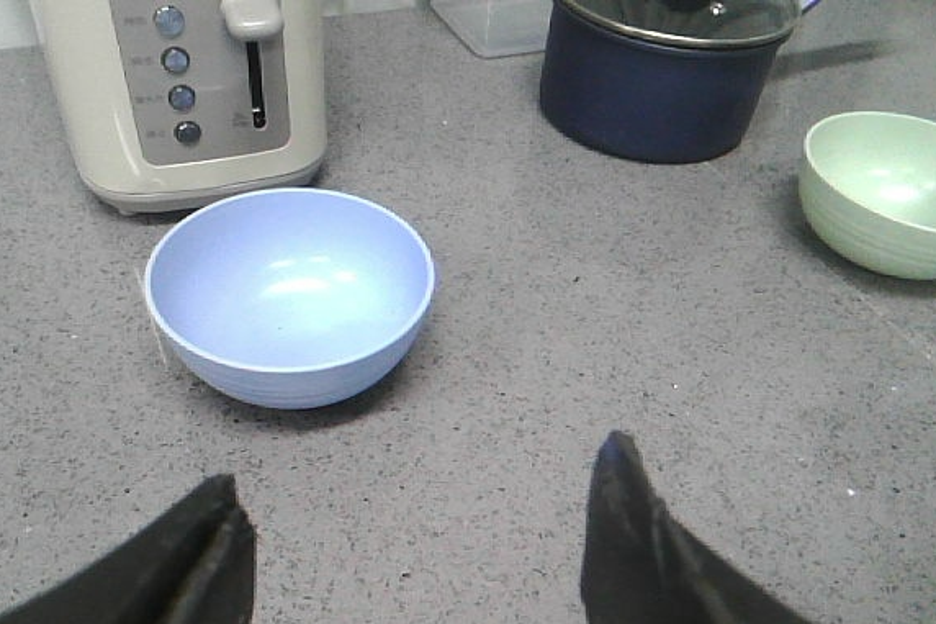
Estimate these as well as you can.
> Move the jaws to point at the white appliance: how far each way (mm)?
left: 124, up: 50
